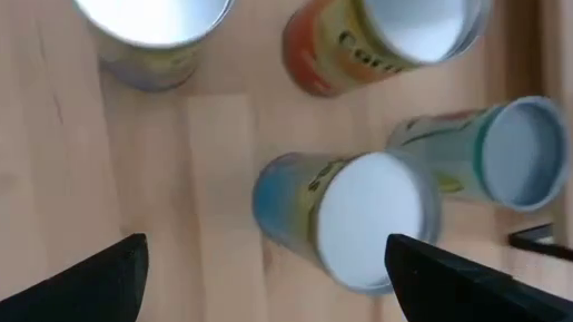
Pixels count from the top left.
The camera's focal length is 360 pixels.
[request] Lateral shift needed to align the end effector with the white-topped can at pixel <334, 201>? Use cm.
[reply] Right by 2.8 centimeters
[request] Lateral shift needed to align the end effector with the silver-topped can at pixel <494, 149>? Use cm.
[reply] Right by 12.6 centimeters
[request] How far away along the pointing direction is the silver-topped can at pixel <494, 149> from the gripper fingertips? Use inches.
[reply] 3.6 inches
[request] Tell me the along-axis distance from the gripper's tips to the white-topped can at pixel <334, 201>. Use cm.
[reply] 4.1 centimeters
